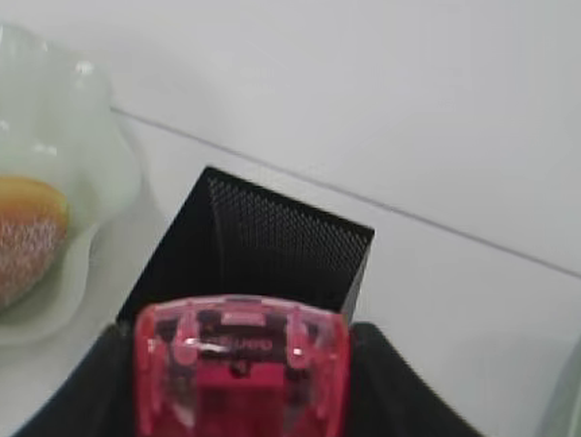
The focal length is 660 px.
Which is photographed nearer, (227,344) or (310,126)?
(227,344)

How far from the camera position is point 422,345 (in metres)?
0.337

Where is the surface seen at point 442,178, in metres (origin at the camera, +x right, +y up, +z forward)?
(0.087, 0.023, 0.386)

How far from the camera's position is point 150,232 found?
368 mm

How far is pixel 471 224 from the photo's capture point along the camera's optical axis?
371mm

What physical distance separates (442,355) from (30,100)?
0.270m

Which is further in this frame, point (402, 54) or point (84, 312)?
point (402, 54)

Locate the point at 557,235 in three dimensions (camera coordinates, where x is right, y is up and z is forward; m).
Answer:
(0.142, -0.009, 0.368)

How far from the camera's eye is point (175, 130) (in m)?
0.405

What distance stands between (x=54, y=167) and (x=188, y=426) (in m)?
0.305

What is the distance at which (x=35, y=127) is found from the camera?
388 millimetres

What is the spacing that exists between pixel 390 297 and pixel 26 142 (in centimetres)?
23.2

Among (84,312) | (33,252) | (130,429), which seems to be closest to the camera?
(130,429)

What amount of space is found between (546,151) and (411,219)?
0.091m

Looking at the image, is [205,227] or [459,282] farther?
[459,282]

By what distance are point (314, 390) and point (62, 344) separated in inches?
10.20

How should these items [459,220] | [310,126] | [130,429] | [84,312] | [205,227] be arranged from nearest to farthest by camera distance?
1. [130,429]
2. [205,227]
3. [84,312]
4. [459,220]
5. [310,126]

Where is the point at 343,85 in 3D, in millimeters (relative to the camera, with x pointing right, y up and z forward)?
(33, 84, 420)

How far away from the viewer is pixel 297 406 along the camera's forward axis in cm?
11.0

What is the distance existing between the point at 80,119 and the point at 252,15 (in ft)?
0.499

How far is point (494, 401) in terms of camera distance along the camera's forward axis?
0.324 metres

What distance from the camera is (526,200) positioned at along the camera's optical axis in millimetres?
379

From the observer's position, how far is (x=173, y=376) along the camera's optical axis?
107 millimetres
